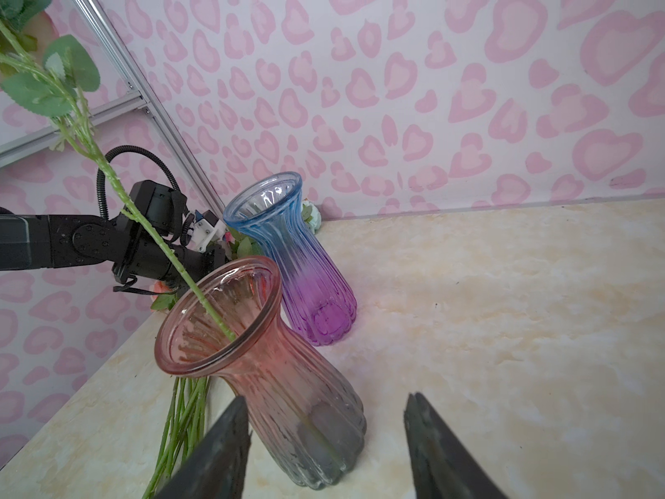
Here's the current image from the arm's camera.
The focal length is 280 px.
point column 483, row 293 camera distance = 38.4cm
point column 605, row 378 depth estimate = 27.0cm
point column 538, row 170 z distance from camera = 46.9cm
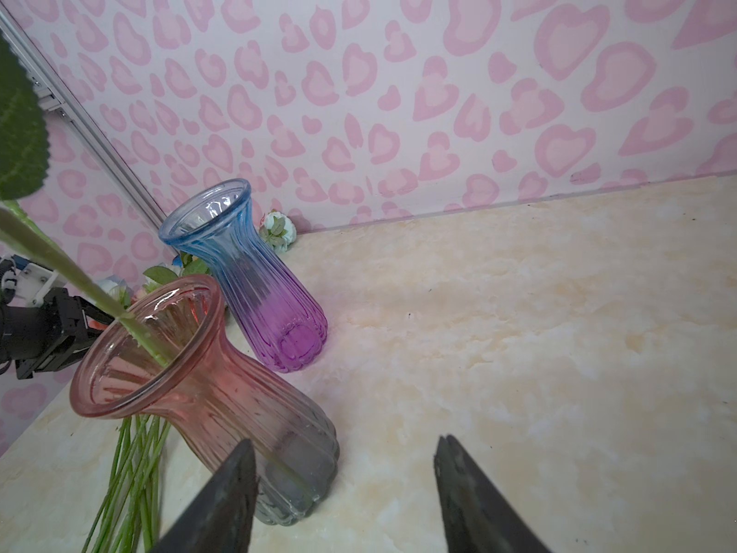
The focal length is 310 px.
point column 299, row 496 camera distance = 26.1cm
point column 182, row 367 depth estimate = 15.6cm
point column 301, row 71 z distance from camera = 49.2cm
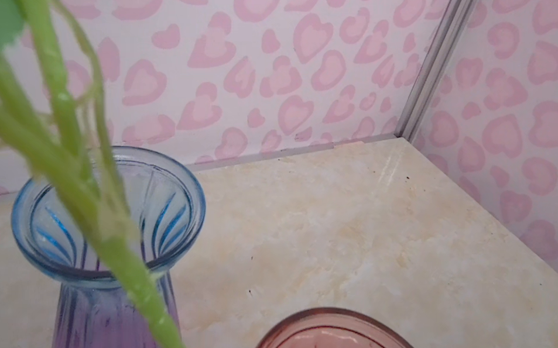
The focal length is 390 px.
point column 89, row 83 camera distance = 47.9cm
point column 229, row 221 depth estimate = 54.0cm
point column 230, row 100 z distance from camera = 60.7cm
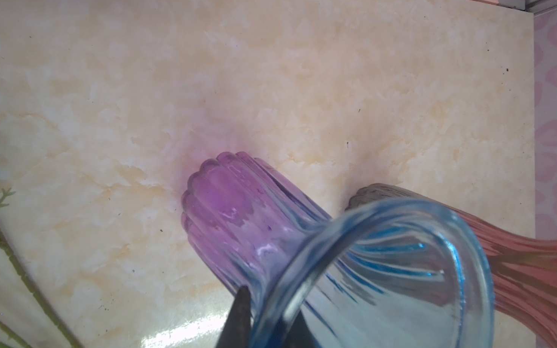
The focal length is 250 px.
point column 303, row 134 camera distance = 31.6cm
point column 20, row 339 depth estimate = 21.6cm
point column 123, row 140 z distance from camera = 23.5cm
